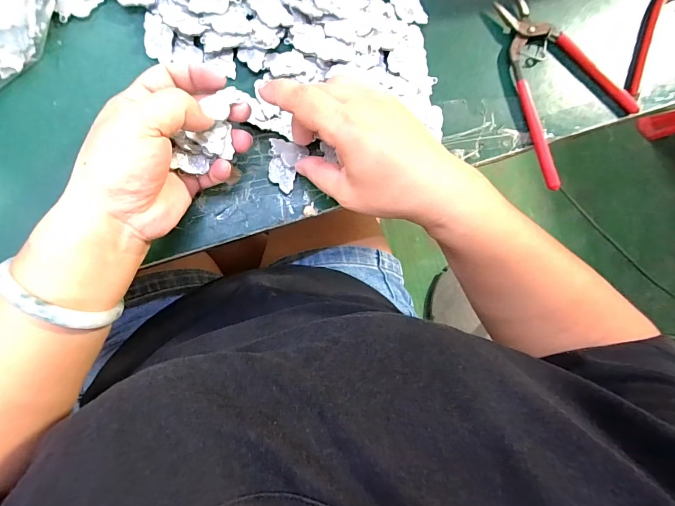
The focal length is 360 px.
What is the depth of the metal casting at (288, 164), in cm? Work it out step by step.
Opposite edges: (288, 141), (288, 194)
Real span ≈ 4.1 cm
Span in the image = 194 - 141 = 53 px
Distance from the camera = focal length × real span / span in the image = 360 × 4.1 / 53 = 27.8 cm
